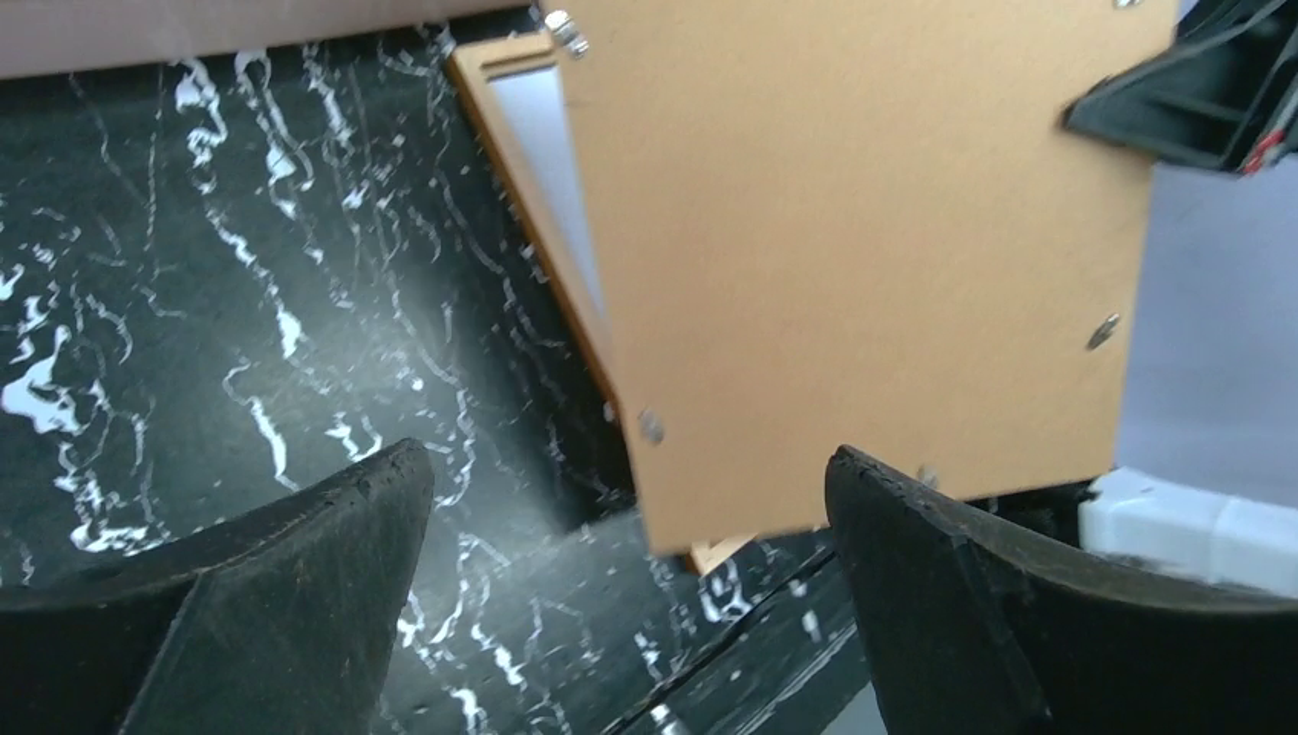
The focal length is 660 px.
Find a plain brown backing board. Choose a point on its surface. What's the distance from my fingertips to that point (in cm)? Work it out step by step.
Where the fingertips would meet: at (626, 453), depth ≈ 14.9 cm
Plain brown backing board: at (867, 236), depth ≈ 35.1 cm
Forward = object depth - fingertip depth = 35.1 - 14.9 = 20.2 cm
Right of the fingertips ≈ 12.5 cm
Down from the fingertips ≈ -9.1 cm
Distance = sqrt(forward^2 + right^2 + down^2) = sqrt(20.2^2 + 12.5^2 + (-9.1)^2) = 25.4 cm
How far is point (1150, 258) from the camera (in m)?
0.717
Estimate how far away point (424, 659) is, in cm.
42.3
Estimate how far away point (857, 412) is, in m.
0.389
